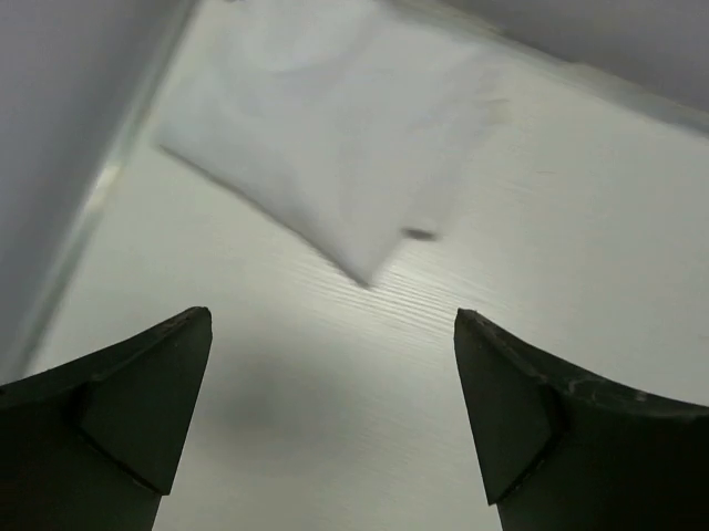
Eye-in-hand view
<question>How far is point (50, 397) from me, looking through this camera, in centimetres?</question>
<answer>7.3</answer>
<question>How far is point (657, 185) from me, looking through this camera, in centimetres?</question>
<answer>37.3</answer>
<question>How far is point (181, 316) from me, looking through this camera, in centimetres?</question>
<answer>13.1</answer>
<question>How far is point (559, 278) from me, looking through this camera, in centimetres?</question>
<answer>35.8</answer>
<question>How far is point (181, 242) from me, looking through this camera, in centimetres?</question>
<answer>34.2</answer>
